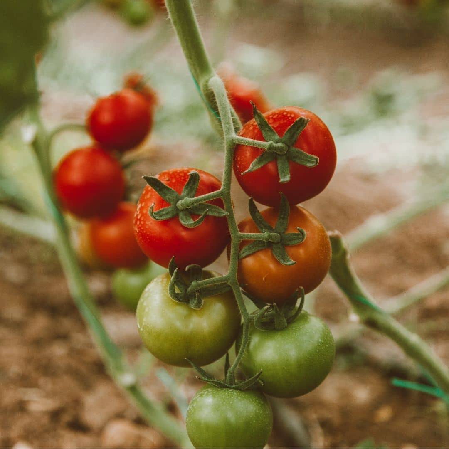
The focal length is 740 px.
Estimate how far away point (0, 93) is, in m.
0.30
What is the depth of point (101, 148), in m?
0.64
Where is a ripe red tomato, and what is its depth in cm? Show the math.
Position in the image: (299, 172)
Edge pixels: (241, 186), (330, 134)
Span in the image = √((330 − 241)² + (186 − 134)²) = 103 px
Real span ≈ 5.8 cm
Distance = focal length × real span ÷ span in the image = 740 × 5.8 ÷ 103 = 41.7 cm
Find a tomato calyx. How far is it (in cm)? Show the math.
Position in the image: (183, 202)
Edge pixels: (143, 178), (225, 215)
Span in the image = √((225 − 143)² + (215 − 178)²) = 90 px
Real span ≈ 4.9 cm
Distance = focal length × real span ÷ span in the image = 740 × 4.9 ÷ 90 = 40.3 cm
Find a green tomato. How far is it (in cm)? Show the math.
Position in the image: (186, 325)
Edge pixels: (136, 316), (237, 333)
Span in the image = √((237 − 136)² + (333 − 316)²) = 102 px
Real span ≈ 5.9 cm
Distance = focal length × real span ÷ span in the image = 740 × 5.9 ÷ 102 = 42.8 cm
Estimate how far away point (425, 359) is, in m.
0.53
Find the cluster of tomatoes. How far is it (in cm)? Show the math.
Position in the image: (255, 275)
Edge pixels: (223, 445), (258, 92)
Span in the image = √((258 − 223)² + (445 − 92)²) = 355 px
Real span ≈ 20.2 cm
Distance = focal length × real span ÷ span in the image = 740 × 20.2 ÷ 355 = 42.1 cm
